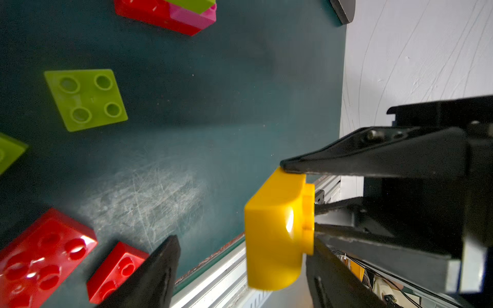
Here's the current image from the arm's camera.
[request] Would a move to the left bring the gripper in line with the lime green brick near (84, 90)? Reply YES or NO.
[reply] YES.
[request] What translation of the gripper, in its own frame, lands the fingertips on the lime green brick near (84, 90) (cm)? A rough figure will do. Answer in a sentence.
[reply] The fingertips will meet the lime green brick near (84, 90) after a gripper-frame move of 10cm left, 7cm up and 4cm forward.
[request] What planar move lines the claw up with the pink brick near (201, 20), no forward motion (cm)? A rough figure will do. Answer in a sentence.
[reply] Lining the jaws up with the pink brick near (201, 20) requires a translation of 4cm left and 11cm up.
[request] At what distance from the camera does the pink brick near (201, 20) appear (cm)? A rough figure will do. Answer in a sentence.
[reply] The distance between the camera and the pink brick near (201, 20) comes out to 14cm.
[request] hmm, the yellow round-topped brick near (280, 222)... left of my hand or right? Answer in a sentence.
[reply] The yellow round-topped brick near (280, 222) lies to the gripper's right.
